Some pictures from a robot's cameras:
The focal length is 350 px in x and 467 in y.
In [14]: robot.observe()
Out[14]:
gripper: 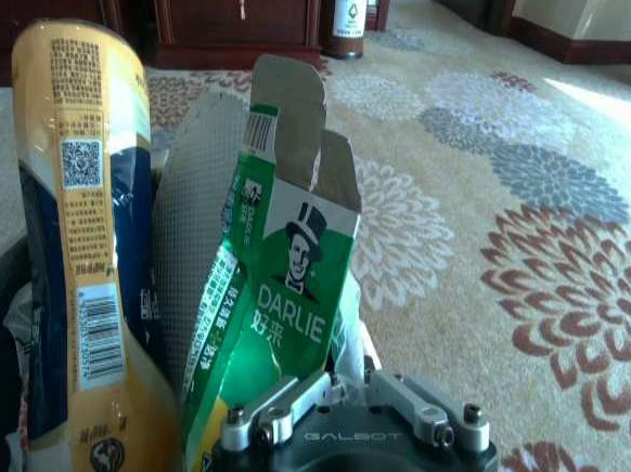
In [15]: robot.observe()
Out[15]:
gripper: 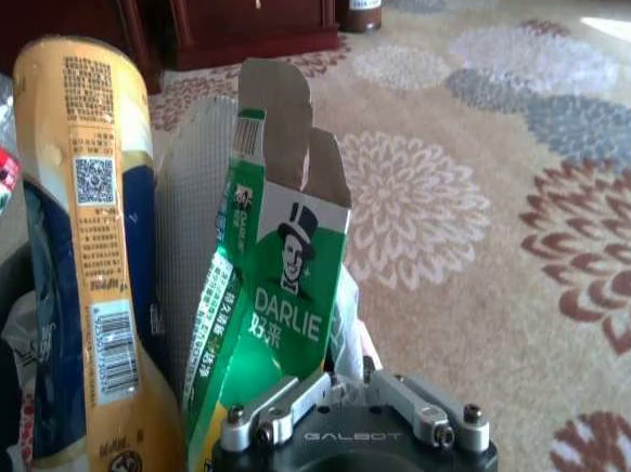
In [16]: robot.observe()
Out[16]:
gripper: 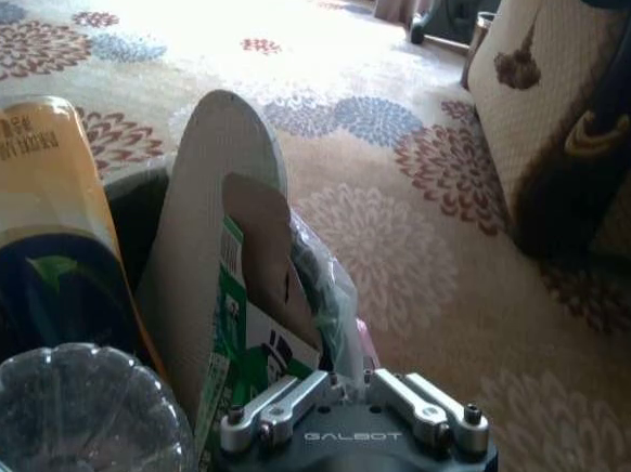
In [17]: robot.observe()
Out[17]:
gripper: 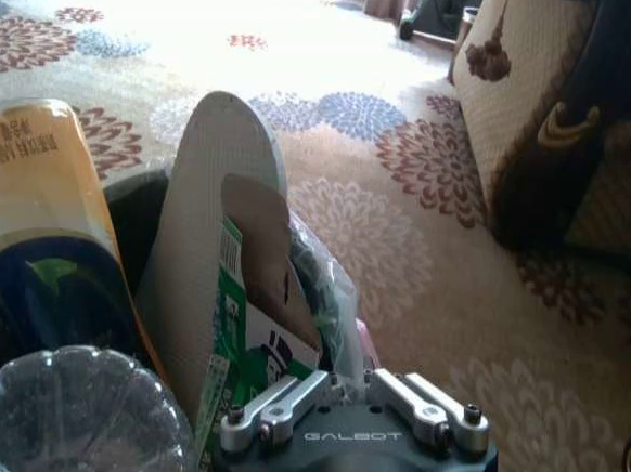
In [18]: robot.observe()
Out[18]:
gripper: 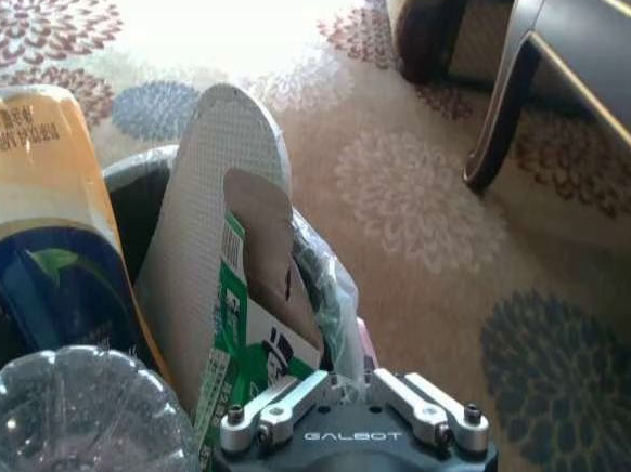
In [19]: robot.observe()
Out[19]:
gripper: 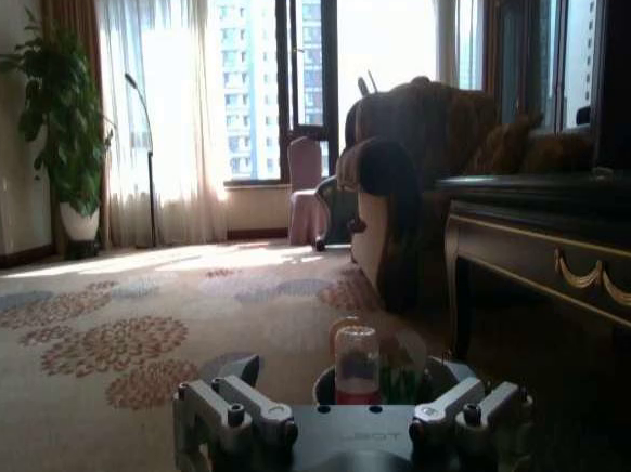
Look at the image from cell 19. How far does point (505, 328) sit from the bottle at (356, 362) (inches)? 52.4 inches.
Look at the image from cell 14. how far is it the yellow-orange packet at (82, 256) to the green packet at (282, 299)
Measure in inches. 3.7 inches.
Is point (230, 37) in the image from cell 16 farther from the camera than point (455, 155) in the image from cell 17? Yes.
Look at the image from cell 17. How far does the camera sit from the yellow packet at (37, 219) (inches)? 7.3 inches.
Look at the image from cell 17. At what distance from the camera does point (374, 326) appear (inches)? 28.2 inches.
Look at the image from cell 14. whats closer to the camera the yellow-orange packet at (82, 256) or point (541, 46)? The yellow-orange packet at (82, 256).
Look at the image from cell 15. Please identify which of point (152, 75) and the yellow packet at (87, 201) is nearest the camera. The yellow packet at (87, 201).
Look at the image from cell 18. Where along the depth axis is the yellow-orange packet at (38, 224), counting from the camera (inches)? 7.1 inches.
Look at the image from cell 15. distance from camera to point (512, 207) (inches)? 28.8 inches.
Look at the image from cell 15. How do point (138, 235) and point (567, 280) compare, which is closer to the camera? Point (138, 235).
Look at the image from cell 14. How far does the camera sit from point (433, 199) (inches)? 34.0 inches.
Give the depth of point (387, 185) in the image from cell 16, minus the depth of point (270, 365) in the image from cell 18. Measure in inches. 35.6 inches.
